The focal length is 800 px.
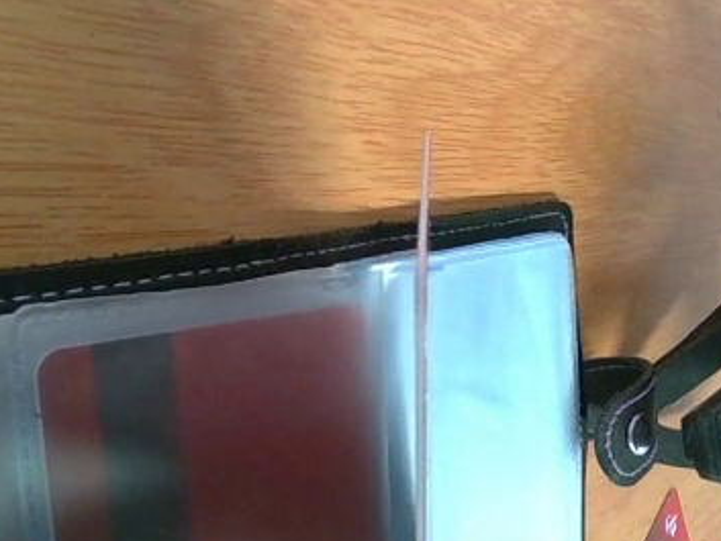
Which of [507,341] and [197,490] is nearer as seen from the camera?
[197,490]

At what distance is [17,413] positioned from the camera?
91 millimetres

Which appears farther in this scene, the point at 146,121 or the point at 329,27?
the point at 329,27

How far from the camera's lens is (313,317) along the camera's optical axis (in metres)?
0.13

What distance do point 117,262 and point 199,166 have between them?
0.02m

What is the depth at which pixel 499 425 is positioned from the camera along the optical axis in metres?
0.16

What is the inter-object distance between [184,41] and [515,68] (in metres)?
0.09

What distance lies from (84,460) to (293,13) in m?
0.07

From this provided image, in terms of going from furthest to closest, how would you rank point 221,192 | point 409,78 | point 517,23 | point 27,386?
point 517,23 → point 409,78 → point 221,192 → point 27,386

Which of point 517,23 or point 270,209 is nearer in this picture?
point 270,209

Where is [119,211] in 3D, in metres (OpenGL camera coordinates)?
(-0.031, 0.008, -0.108)

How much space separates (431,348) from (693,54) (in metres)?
0.17

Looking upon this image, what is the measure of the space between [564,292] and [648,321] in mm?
71

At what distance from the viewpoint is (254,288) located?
11.9 centimetres

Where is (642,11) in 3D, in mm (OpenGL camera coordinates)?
(79, 73, -225)

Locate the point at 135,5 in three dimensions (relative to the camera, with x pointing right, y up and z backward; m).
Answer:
(-0.029, 0.035, -0.110)

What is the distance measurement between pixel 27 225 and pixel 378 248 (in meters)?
0.06

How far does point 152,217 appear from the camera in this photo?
111 mm

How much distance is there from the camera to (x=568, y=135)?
7.72 inches

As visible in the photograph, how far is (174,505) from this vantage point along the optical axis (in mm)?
108

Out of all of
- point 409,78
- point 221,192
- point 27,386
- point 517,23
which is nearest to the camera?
point 27,386

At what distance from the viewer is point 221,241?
0.392 feet

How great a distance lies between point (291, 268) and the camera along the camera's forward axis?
0.12m
